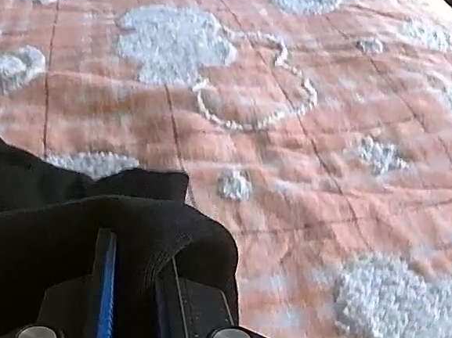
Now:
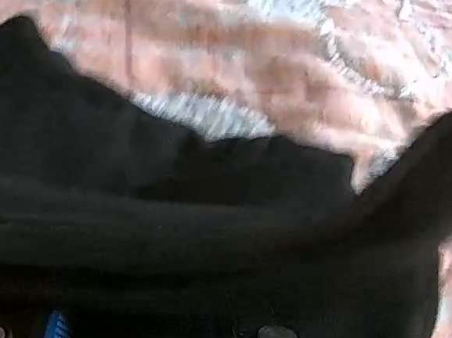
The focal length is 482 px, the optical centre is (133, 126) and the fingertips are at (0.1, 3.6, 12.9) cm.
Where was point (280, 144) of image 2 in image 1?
[130, 174]
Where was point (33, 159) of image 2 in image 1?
out of view
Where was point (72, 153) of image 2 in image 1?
out of view
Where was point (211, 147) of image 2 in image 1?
[90, 183]
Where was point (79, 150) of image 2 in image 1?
[2, 195]
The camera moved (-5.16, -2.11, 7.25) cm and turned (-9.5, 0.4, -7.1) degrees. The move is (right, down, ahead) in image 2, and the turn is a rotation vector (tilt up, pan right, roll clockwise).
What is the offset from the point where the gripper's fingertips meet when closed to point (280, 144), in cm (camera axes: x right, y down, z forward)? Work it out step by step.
In image 1: (130, 174)
Lens distortion: small
With the camera's turn undone = (130, 174) rotated by (9.5, -0.4, 7.1) degrees = (126, 93)
Shift in x = 126 − 280 = -154 px
Pixels from centre = 126 − 133 = -7 px
Depth = (focal length × move right − pixels from centre × move ahead) ÷ shift = (482 × (-5.16) − (-7) × 7.25) ÷ (-154) = (-2487.12 − (-50.75)) ÷ (-154) = -2436.37 ÷ (-154) = 15.8 cm
Right of the camera ≈ 5.0 cm
Down from the camera ≈ 0.6 cm
Offset = (right, down, depth) − fingertips = (5.0, 0.6, 15.8) − (0.1, 3.6, 12.9) = (4.9, -3.0, 2.9) cm
Between the fingers? no
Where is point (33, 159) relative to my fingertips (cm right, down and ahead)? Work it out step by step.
In image 1: out of view, so can't triangulate
Depth by eye ≈ 16.3 cm
Right of the camera = (x − centre x) × depth ÷ focal length = (33 − 133) × 16.3 ÷ 482 = -3.4 cm
Down from the camera = (y − centre y) × depth ÷ focal length = (159 − 126) × 16.3 ÷ 482 = 1.1 cm
Offset = (right, down, depth) − fingertips = (-3.4, 1.1, 16.3) − (0.1, 3.6, 12.9) = (-3.5, -2.5, 3.4) cm
Between the fingers? no
